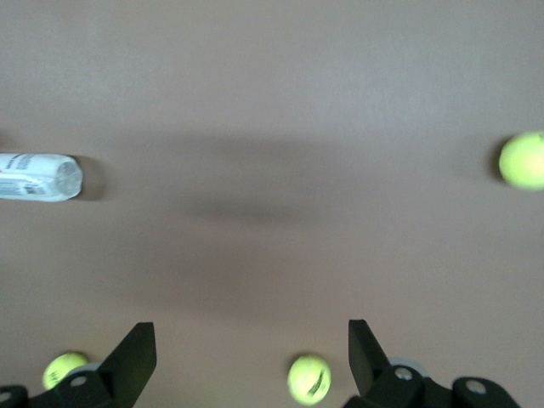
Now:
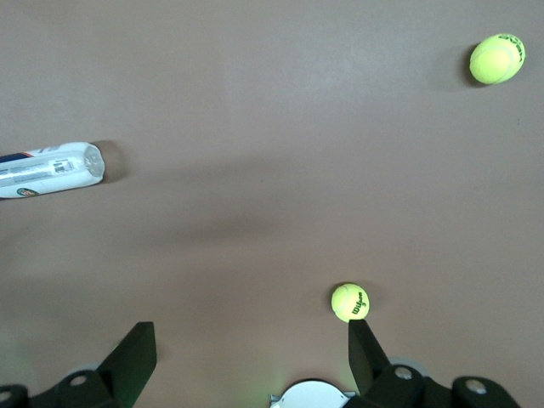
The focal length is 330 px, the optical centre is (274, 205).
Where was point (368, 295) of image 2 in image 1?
[331, 373]
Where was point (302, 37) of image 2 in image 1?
[316, 85]
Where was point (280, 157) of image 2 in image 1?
[266, 207]
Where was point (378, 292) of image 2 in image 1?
[342, 372]
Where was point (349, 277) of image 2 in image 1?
[317, 347]
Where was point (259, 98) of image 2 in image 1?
[257, 139]
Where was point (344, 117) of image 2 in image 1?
[346, 181]
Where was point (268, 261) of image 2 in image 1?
[232, 310]
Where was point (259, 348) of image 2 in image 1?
[206, 395]
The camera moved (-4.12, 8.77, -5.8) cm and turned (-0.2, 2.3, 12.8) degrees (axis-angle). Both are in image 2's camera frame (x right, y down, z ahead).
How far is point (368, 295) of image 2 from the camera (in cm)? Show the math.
Match in image 1: (331, 373)
Lens distortion: small
With the camera's turn undone = (331, 373) rotated by (0.2, -2.3, -12.8) degrees = (353, 355)
Parallax in y = 355 - 295 = 60 px
Pixels from centre = 355 - 205 = 150 px
Depth = (focal length * move down - pixels from centre * move ahead) / parallax = (330 * 8.77 - 150 * (-5.8)) / 60 = (2894.1 - (-870)) / 60 = 3764.1 / 60 = 62.7 cm
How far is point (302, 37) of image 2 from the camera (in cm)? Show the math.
Match in image 1: (316, 85)
Lens distortion: small
With the camera's turn undone = (316, 85) rotated by (0.2, -2.3, -12.8) degrees = (275, 79)
Parallax in y = 79 - 37 = 42 px
Pixels from centre = 79 - 205 = -126 px
Depth = (focal length * move down - pixels from centre * move ahead) / parallax = (330 * 8.77 - (-126) * (-5.8)) / 42 = (2894.1 - 730.8) / 42 = 2163.3 / 42 = 51.5 cm
